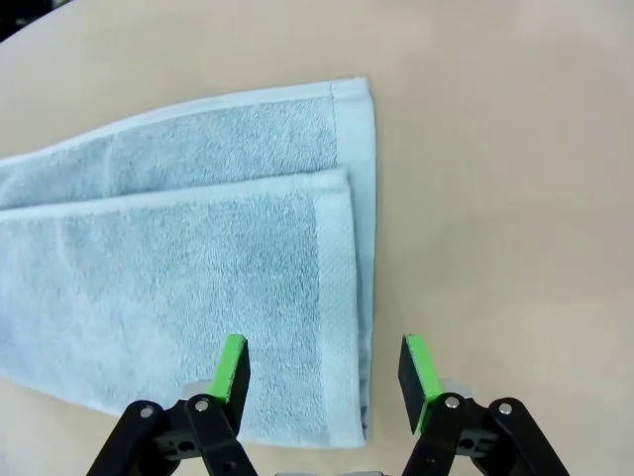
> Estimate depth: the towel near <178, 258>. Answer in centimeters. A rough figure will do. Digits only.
19
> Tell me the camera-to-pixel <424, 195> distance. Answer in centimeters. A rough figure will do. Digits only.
16
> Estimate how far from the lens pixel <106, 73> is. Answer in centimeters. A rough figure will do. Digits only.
18
